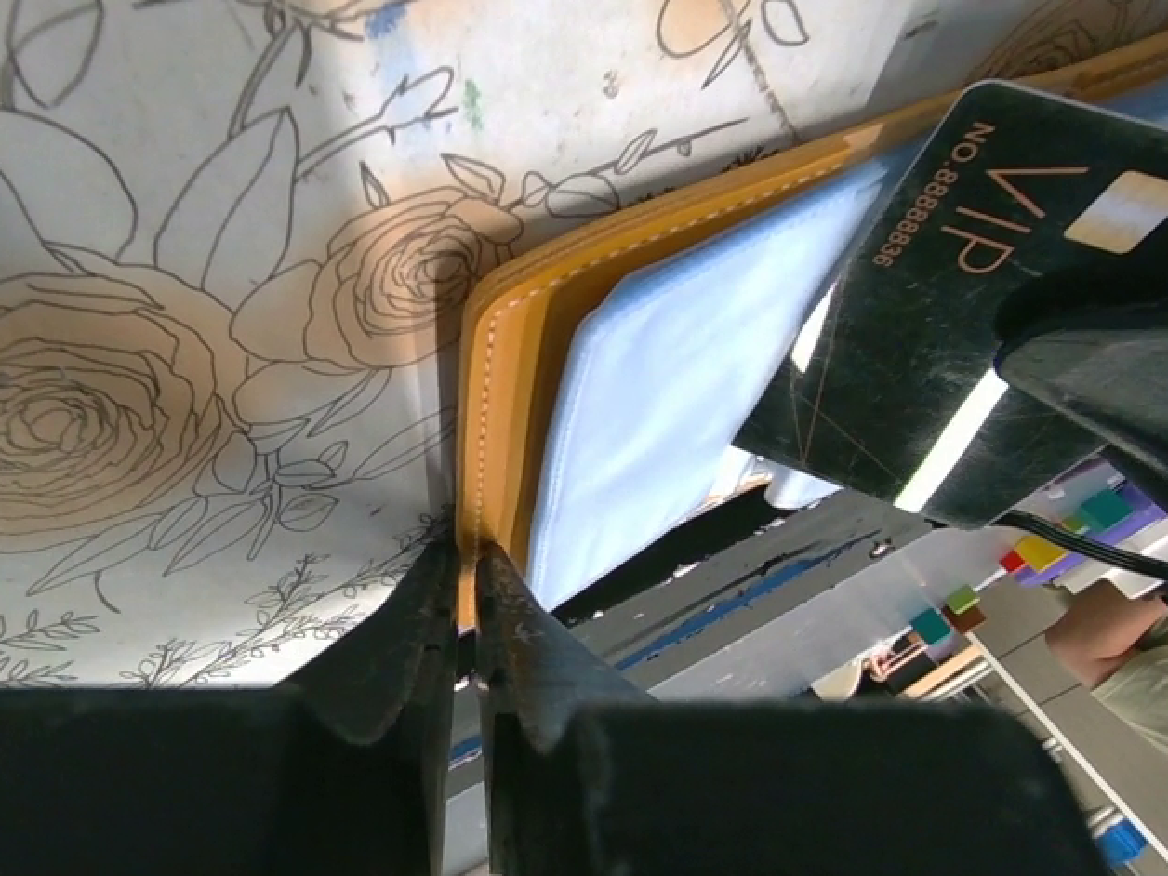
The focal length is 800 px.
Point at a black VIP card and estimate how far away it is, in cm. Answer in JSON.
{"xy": [1064, 209], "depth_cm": 10.7}
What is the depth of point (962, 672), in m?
3.77
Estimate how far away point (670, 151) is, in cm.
9.6
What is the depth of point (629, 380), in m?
0.12
